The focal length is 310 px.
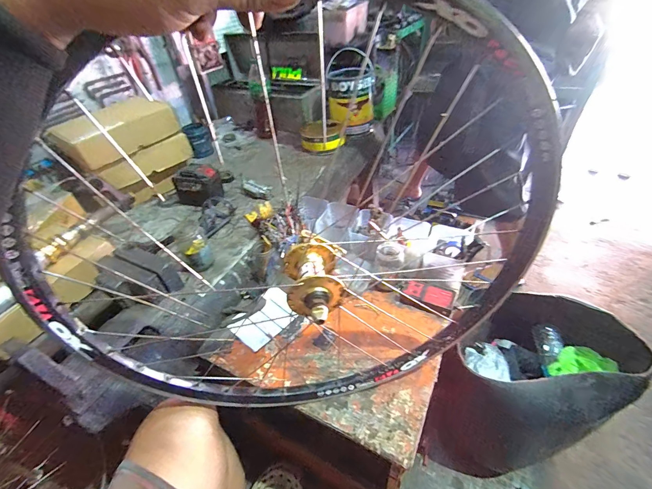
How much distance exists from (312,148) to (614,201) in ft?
6.286

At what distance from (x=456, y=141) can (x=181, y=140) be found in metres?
0.840

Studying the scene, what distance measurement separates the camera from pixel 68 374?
48.8cm

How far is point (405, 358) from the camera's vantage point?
1.713 ft

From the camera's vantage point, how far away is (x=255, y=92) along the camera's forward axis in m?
1.178

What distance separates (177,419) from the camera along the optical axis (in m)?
0.448

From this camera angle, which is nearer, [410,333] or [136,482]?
[136,482]

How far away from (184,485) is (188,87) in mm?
1324

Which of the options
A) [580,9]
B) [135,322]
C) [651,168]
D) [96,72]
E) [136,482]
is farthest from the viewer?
[651,168]

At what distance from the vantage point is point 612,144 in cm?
189.7

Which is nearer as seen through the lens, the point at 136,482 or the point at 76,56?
the point at 76,56

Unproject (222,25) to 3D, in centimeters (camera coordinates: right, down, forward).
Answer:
(-43.9, -92.9, 131.1)

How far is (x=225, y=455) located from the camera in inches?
19.83

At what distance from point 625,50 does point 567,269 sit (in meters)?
1.529

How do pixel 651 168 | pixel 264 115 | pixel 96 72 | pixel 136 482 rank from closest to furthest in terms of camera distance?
pixel 136 482
pixel 96 72
pixel 264 115
pixel 651 168

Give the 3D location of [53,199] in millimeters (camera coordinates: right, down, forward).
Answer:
(-645, -106, 730)

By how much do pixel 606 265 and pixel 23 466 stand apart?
6.794 ft

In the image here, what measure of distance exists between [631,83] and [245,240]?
246.2 centimetres

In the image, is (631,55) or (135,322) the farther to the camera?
(631,55)

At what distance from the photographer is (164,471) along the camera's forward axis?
1.374 ft

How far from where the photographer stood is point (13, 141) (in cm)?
18.2

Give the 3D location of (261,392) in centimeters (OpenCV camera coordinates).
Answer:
(-10.6, 24.3, 50.7)

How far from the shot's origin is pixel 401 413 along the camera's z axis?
20.02 inches
